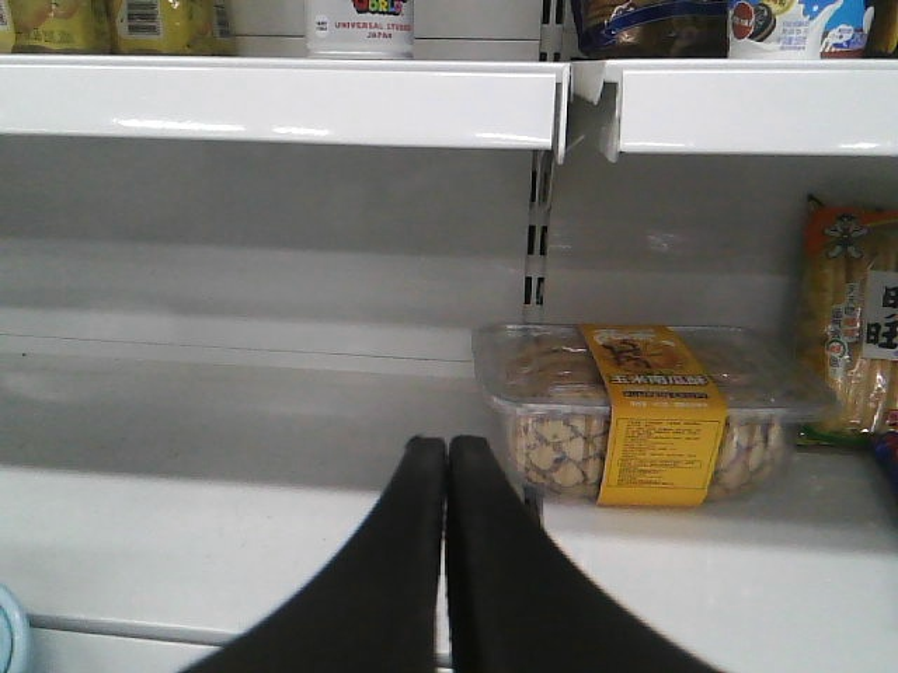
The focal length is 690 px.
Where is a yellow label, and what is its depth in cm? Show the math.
Pixel: (668, 407)
Edge pixels: (612, 418), (725, 407)
Size in the image = √((725 - 612)² + (418 - 407)²) = 114 px
True size ≈ 7.2 cm
Distance from the camera = focal length × true size / size in the image = 690 × 7.2 / 114 = 43.6 cm
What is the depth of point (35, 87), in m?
0.280
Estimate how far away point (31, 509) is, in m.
0.494
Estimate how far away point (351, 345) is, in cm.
69.5
